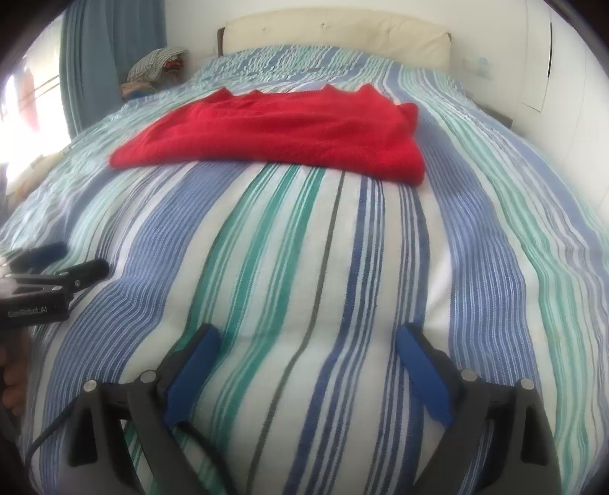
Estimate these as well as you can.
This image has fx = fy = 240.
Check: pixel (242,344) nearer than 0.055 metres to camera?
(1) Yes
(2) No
(2)

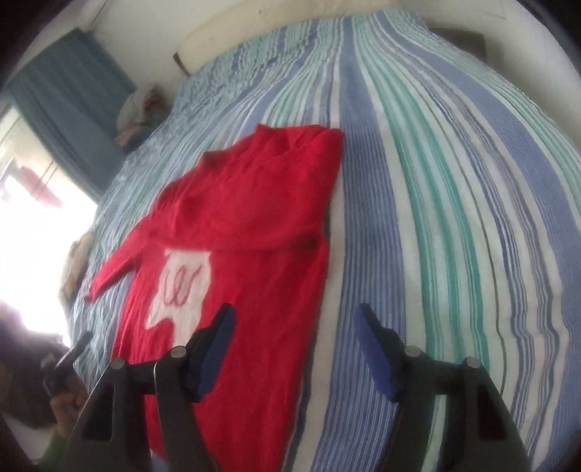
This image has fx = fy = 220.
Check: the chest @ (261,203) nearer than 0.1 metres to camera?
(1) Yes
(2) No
(2)

